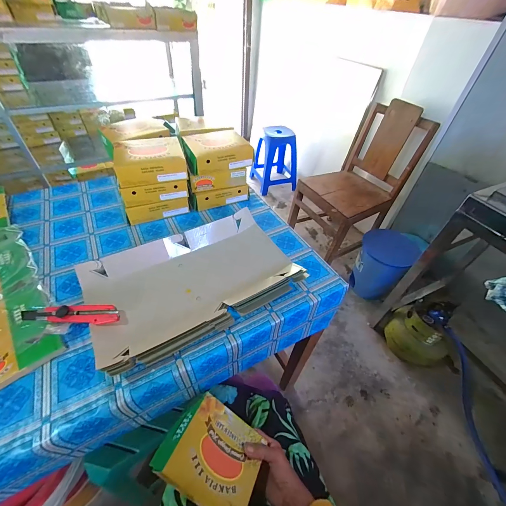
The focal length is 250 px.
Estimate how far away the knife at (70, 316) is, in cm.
43.4
